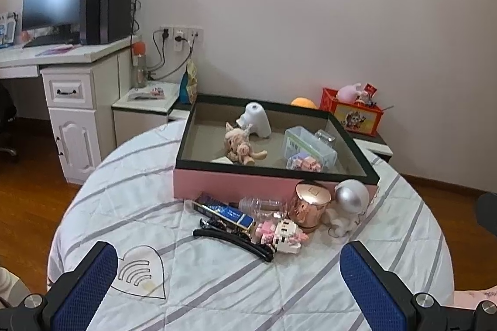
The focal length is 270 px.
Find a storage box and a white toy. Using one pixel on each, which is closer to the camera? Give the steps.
Storage box: at (228, 182), depth ~ 32.9 cm
White toy: at (260, 125), depth ~ 47.4 cm
Compare the depths: 32.9 < 47.4
Closer: storage box
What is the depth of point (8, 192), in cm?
117.7
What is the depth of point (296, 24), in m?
1.278
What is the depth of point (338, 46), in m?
1.311
